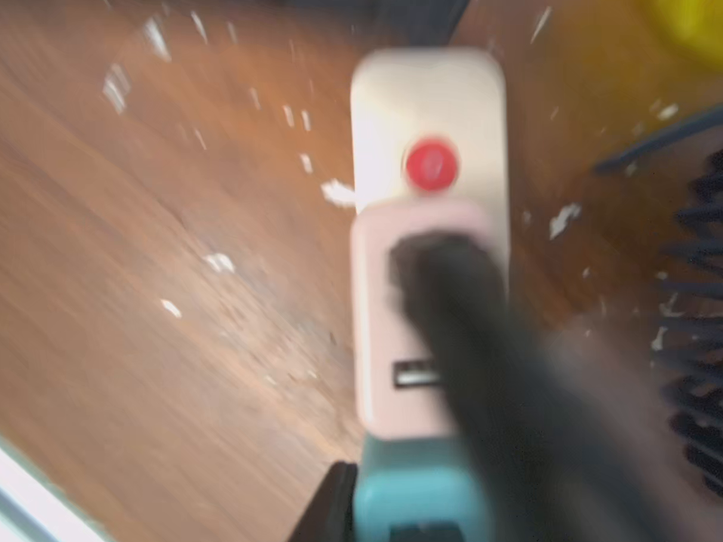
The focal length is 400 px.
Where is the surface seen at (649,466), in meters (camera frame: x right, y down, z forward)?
(0.107, 0.068, 0.140)

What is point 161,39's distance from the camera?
5.66 inches

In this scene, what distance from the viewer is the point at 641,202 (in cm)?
13.3

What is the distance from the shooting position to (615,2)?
0.400ft

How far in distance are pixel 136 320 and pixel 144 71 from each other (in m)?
0.081

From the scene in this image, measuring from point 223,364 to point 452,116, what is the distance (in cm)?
11.3

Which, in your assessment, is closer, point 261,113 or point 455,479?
point 455,479

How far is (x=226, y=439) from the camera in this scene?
0.156 metres

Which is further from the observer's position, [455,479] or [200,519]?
[200,519]

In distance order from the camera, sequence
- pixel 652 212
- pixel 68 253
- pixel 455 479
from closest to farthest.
pixel 455 479, pixel 652 212, pixel 68 253

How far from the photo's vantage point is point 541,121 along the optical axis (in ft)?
0.428

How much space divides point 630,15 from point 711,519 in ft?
0.576

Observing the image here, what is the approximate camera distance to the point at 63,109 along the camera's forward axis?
15.0 centimetres

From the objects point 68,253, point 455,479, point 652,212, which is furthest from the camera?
point 68,253

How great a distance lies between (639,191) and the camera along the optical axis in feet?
0.434

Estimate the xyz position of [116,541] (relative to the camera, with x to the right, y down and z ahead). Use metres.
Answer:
(-0.088, 0.091, 0.163)

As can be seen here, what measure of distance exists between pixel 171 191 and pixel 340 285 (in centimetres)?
6.7

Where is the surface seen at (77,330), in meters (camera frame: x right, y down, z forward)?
(-0.099, 0.019, 0.157)

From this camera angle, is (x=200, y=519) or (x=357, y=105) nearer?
(x=357, y=105)

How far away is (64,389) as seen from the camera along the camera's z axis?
160mm

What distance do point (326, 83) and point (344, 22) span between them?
0.066ft

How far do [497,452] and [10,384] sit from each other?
0.176 meters

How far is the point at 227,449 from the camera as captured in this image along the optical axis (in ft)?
0.512
